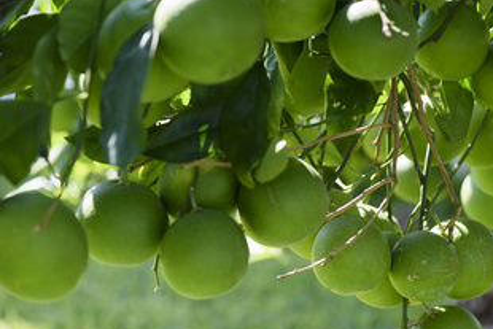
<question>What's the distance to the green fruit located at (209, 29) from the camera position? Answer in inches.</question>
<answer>32.5 in.</answer>
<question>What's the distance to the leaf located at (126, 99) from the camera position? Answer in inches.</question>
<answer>32.7 in.</answer>
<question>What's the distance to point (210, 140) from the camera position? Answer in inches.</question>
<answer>37.5 in.</answer>
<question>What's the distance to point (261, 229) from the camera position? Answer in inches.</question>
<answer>37.8 in.</answer>
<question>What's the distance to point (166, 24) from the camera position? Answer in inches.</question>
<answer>32.8 in.</answer>
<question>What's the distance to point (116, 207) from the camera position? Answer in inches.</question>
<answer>37.4 in.</answer>
